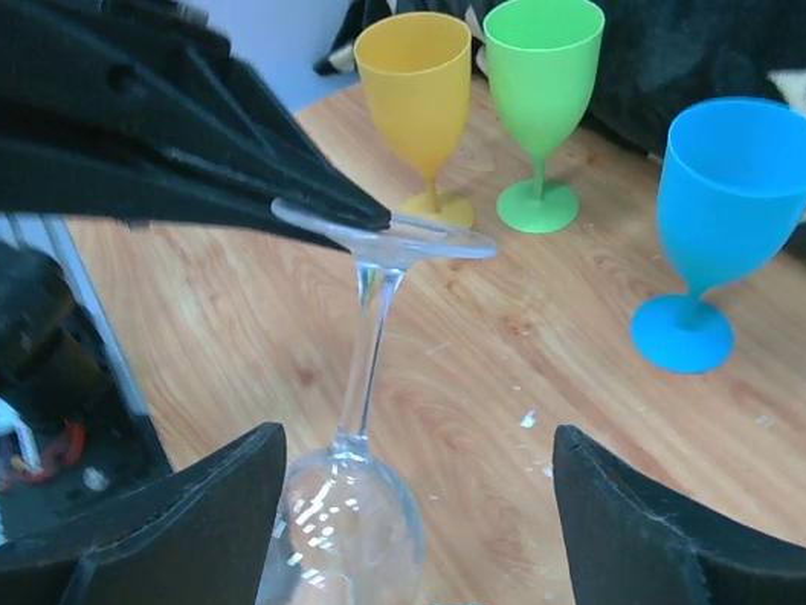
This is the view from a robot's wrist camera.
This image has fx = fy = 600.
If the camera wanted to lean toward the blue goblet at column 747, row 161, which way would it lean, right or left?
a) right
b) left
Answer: a) right
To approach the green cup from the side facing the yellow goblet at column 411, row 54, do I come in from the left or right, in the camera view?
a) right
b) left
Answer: b) left
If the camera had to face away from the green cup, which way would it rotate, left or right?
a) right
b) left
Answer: b) left
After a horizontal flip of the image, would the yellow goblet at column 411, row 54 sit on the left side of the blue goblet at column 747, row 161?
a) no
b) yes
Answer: a) no
